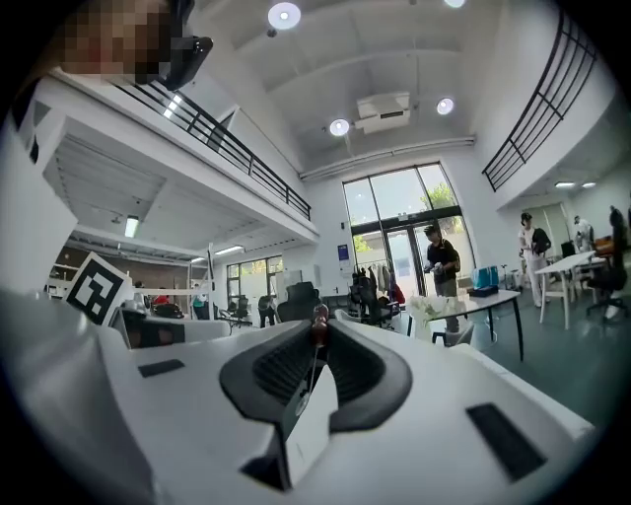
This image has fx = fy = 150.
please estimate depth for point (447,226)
Maybe 3.19 meters.
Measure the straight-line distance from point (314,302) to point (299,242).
Roughly 3.22 meters in a straight line.
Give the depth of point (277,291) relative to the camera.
I'd say 3.99 meters.
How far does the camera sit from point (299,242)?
Around 4.45 meters.
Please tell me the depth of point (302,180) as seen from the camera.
Around 4.67 meters.
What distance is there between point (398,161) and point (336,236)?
Estimated: 2.93 meters.
